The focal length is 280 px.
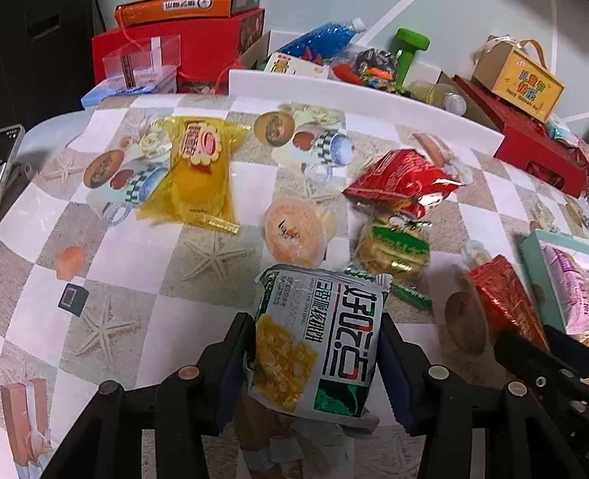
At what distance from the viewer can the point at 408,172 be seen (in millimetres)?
194

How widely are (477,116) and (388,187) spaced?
36.4cm

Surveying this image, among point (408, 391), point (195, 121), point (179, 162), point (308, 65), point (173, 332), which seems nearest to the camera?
point (408, 391)

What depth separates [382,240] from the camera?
7.12 inches

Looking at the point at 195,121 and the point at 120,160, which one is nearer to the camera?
the point at 195,121

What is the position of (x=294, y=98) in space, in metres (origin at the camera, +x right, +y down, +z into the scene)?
(-0.002, -0.175, 0.318)

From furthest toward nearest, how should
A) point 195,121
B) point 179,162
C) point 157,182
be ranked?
point 157,182 > point 195,121 > point 179,162

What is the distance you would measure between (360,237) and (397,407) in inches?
5.11

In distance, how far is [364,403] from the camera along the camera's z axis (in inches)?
3.54

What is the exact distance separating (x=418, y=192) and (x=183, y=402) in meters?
0.200

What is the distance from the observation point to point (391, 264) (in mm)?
173

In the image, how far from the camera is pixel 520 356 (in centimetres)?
9.4

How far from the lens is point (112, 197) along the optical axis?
0.200m

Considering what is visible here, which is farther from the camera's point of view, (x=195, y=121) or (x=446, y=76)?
(x=446, y=76)

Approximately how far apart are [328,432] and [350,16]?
2.215ft

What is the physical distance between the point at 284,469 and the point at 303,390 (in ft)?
0.221

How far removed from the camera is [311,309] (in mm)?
106

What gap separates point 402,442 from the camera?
0.121 metres

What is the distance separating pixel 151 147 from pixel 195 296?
162mm

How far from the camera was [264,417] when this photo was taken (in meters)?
0.126

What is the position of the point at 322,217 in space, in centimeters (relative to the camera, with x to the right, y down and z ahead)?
(1.8, -1.4, 18.1)

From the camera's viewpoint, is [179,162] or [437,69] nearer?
[179,162]

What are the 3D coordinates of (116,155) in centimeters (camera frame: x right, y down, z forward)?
(-17.5, -8.3, 22.8)
